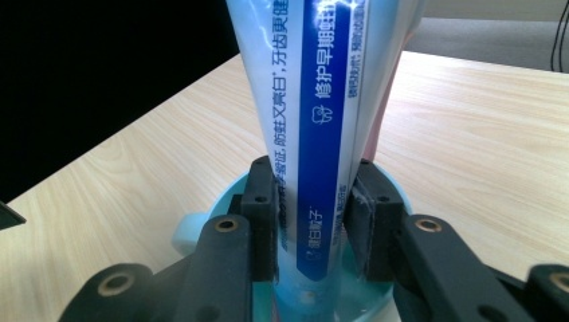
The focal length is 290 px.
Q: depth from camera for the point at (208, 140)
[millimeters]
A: About 352 mm from the camera.
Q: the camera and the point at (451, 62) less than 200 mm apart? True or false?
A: false
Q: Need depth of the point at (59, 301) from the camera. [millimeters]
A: Depth: 246 mm.
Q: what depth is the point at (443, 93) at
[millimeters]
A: About 300 mm from the camera.
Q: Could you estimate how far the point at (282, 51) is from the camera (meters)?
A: It's about 0.061 m away.
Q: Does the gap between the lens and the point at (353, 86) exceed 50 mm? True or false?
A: true
